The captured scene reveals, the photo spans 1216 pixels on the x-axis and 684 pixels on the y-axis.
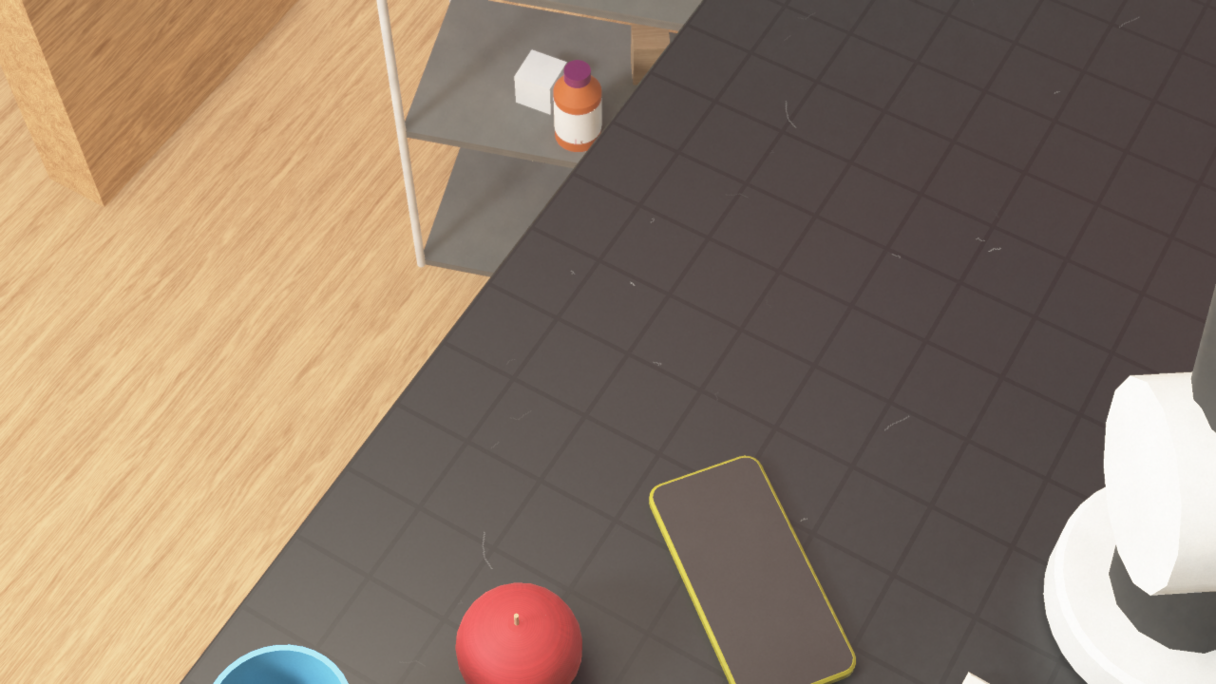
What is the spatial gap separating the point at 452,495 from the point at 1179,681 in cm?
42.1

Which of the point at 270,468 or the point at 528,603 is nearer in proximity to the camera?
the point at 528,603

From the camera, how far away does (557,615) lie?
924mm

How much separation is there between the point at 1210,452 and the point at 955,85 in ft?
1.512

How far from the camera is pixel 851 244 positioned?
44.34 inches

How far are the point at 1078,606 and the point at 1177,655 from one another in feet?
0.188

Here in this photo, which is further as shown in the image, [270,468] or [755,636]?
[270,468]

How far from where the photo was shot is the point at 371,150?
232.6cm

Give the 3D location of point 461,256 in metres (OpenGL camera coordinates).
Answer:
(-0.188, 0.110, -2.219)

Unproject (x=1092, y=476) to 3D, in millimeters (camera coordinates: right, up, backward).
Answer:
(290, -80, -1035)

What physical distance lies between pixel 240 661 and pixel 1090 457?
0.514 m

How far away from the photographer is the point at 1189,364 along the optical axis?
1.078 meters

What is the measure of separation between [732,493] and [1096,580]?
8.30 inches

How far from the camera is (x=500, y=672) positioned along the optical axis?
91.0 cm

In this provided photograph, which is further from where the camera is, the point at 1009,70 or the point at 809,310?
the point at 1009,70

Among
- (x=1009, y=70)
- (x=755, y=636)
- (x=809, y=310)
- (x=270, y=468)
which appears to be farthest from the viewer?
(x=270, y=468)

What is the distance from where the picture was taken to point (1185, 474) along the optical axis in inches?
31.51

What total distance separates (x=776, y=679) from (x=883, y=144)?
39.6 cm

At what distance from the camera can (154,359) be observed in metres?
2.147

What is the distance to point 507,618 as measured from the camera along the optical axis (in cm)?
91.6

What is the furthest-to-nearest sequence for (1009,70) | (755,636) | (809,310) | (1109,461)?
(1009,70), (809,310), (755,636), (1109,461)

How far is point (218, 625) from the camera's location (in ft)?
6.421

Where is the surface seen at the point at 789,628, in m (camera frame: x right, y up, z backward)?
(0.102, -0.161, -0.973)
